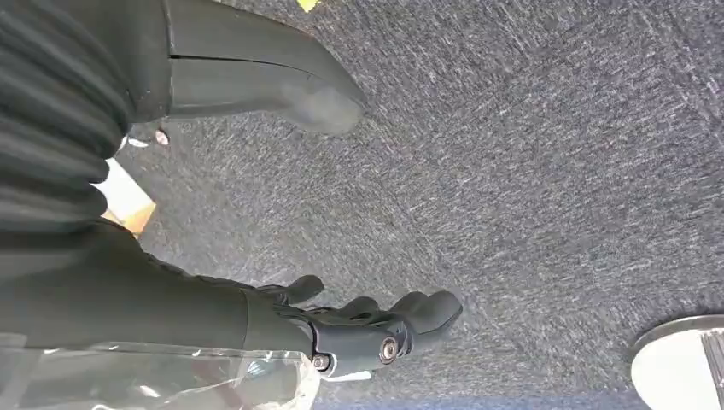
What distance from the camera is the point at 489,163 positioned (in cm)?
74.0

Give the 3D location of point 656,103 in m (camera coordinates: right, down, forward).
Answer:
(0.444, -0.157, 0.551)

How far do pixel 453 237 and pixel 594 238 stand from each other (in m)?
0.290

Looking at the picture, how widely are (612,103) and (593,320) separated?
1.609ft

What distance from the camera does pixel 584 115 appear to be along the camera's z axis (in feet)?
1.996

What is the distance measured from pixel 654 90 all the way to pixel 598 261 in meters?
0.341

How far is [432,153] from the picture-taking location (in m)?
0.793

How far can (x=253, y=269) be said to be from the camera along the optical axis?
1.410 meters

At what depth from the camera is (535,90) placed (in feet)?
2.058

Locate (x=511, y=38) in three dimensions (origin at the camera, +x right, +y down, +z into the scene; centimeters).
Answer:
(24.6, -28.0, 60.4)

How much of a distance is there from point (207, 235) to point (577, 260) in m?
1.241

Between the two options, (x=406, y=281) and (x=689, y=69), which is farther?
(x=406, y=281)

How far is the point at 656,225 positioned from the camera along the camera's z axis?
0.640 metres

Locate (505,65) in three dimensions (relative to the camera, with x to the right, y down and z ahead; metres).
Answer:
(0.246, -0.244, 0.631)

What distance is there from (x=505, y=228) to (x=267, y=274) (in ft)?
2.978

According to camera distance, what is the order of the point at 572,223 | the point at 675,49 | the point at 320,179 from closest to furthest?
the point at 675,49 < the point at 572,223 < the point at 320,179

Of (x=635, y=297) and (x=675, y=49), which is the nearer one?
(x=675, y=49)

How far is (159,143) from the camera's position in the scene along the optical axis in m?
1.238

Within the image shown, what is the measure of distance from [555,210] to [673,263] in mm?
216

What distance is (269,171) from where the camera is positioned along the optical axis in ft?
3.514

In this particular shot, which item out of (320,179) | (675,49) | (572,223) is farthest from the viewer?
(320,179)

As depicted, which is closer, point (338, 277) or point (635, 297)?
point (635, 297)

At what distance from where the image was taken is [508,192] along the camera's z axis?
2.464 feet
